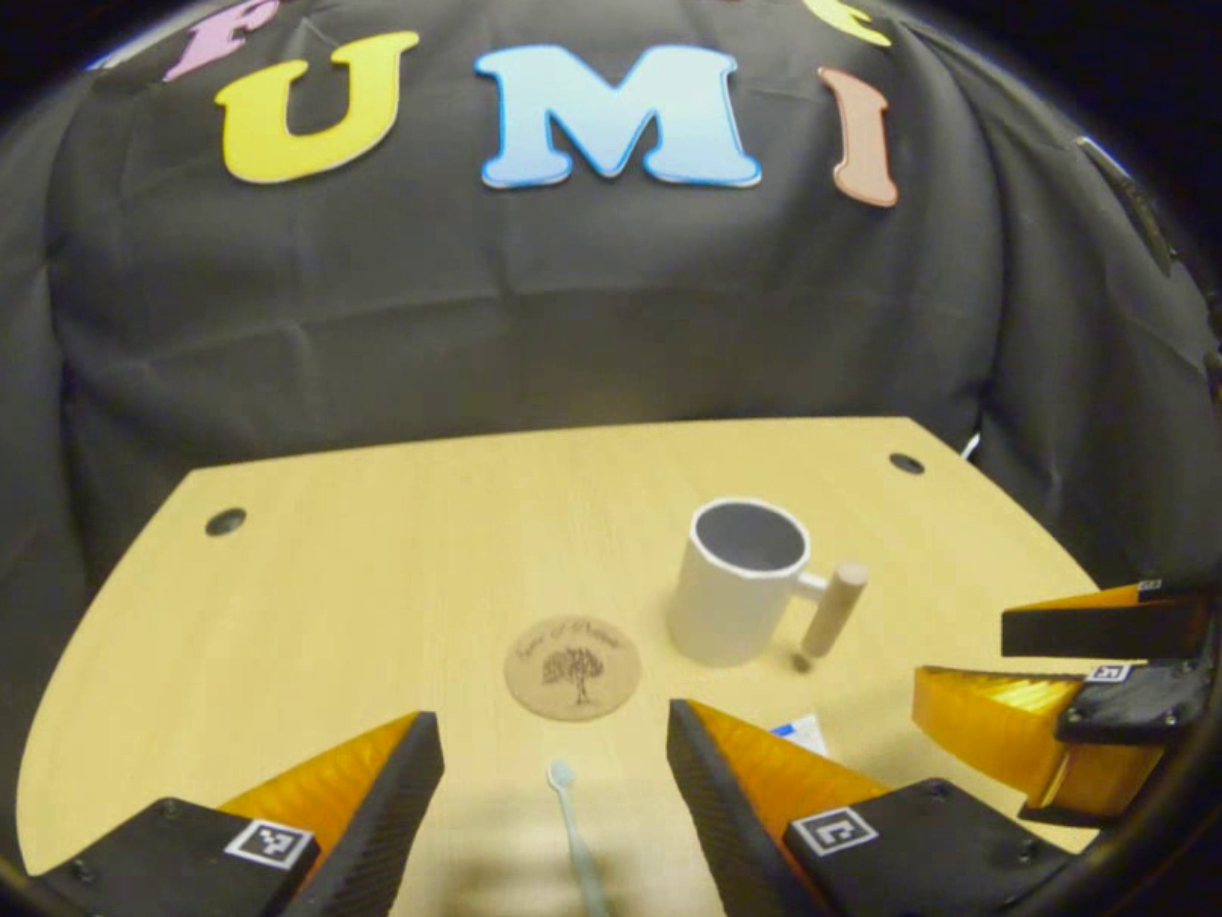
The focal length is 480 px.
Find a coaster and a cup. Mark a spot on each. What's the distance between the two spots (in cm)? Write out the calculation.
Coaster: pixel (575, 657), depth: about 34.9 cm
Cup: pixel (749, 543), depth: about 35.3 cm
Offset in the image plane: about 16.7 cm
Depth offset = 35.3 - 34.9 = 0.4 cm
Distance = sqrt(offset in the image plane^2 + depth offset^2) = sqrt(16.7^2 + 0.4^2) = 16.7 cm
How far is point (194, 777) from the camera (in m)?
0.241
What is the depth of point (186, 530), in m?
0.504
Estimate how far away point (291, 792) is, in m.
0.086
